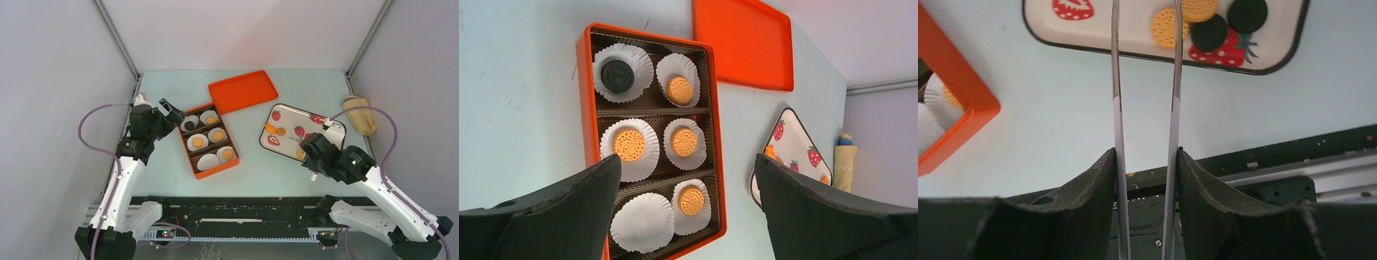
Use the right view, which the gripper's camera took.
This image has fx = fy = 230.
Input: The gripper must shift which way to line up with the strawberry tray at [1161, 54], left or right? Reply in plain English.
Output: It's right for the strawberry tray at [1161, 54].
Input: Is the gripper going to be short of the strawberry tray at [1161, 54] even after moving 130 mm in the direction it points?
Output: Yes.
